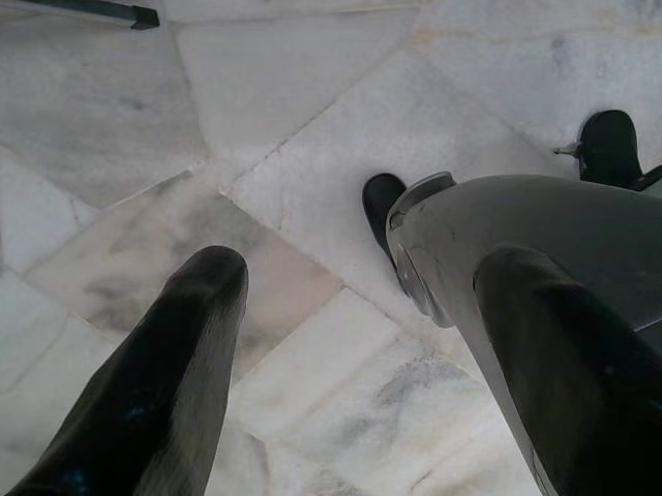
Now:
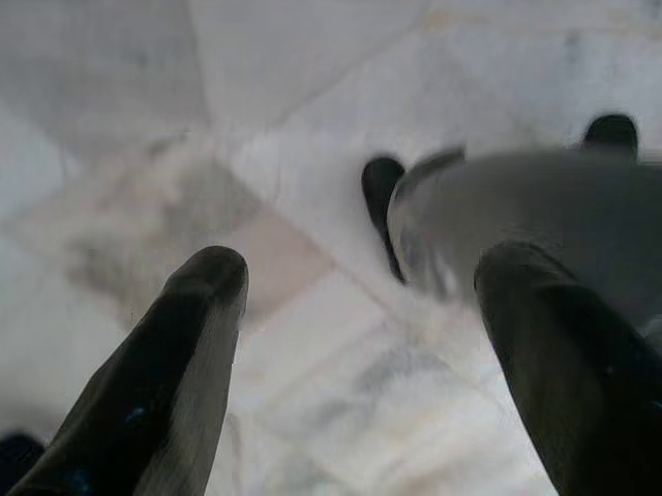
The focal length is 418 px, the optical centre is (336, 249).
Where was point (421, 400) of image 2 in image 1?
[443, 410]
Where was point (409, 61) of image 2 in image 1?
[397, 79]
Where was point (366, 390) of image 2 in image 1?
[387, 404]
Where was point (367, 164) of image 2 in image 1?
[367, 183]
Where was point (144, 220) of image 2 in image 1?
[155, 258]
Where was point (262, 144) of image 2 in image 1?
[262, 174]
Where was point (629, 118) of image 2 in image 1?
[624, 112]
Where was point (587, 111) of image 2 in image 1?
[579, 110]
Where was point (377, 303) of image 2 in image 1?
[389, 318]
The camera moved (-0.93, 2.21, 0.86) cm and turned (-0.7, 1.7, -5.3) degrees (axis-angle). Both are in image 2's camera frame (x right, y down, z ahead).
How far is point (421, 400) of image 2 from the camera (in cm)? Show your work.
Match in image 1: (443, 410)
Lens distortion: small
With the camera's turn undone = (443, 410) rotated by (0.7, -1.7, 5.3) degrees = (415, 412)
Shift in y = 412 - 400 = 12 px
Pixels from centre = 412 - 249 = 163 px
Depth = (focal length × move down - pixels from centre × move ahead) / shift = (418 × 2.21 - 163 × 0.86) / 12 = (923.78 - 140.18) / 12 = 783.6 / 12 = 65.3 cm
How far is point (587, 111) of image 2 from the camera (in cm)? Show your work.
Match in image 1: (579, 110)
Lens distortion: small
With the camera's turn undone = (579, 110) rotated by (0.7, -1.7, 5.3) degrees = (575, 129)
Shift in y = 129 - 111 = 18 px
Pixels from centre = 129 - 249 = -120 px
Depth = (focal length × move down - pixels from centre × move ahead) / shift = (418 × 2.21 - (-120) × 0.86) / 18 = (923.78 - (-103.2)) / 18 = 1026.98 / 18 = 57.1 cm
